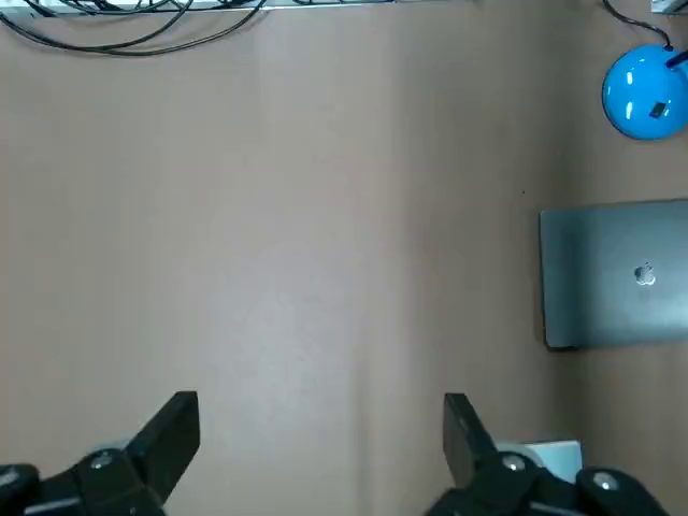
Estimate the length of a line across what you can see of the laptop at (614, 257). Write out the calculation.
True size ~ 21.2 cm
Edges: (612, 206), (620, 344)
Apparent size = sqrt((620 - 612)**2 + (344 - 206)**2) = 138 px
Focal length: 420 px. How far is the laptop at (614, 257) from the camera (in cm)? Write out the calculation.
Depth = focal length * true size / apparent size = 420 * 21.2 / 138 = 64.5 cm
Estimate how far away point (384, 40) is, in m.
0.64
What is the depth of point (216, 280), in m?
0.65
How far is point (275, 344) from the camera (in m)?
0.65
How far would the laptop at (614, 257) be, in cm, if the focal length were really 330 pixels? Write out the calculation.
Depth = focal length * true size / apparent size = 330 * 21.2 / 138 = 50.7 cm
